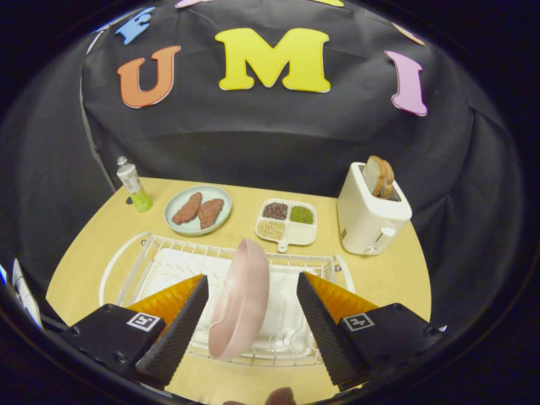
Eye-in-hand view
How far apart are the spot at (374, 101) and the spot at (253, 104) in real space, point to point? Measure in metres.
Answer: Around 0.391 metres, point to point.
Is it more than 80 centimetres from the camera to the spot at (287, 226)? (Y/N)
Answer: N
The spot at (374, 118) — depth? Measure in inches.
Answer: Approximately 17.9 inches.
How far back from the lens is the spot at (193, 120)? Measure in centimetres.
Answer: It's 51.6 centimetres away.
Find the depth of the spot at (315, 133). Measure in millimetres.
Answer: Depth: 528 millimetres.
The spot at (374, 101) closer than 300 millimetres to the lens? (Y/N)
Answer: N
